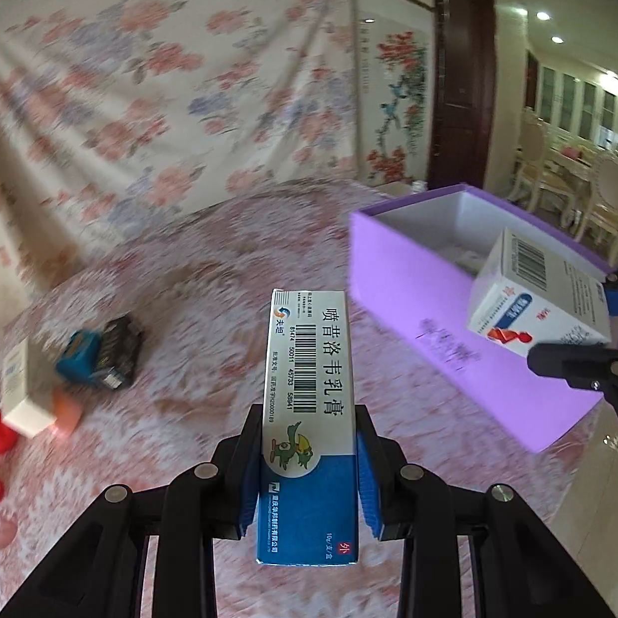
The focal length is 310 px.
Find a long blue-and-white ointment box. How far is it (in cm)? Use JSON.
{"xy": [307, 519], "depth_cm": 8.4}
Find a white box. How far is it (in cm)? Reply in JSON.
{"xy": [529, 297], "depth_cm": 9.8}
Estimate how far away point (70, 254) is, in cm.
62.8
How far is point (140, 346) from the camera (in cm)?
34.4
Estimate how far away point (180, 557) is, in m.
0.047
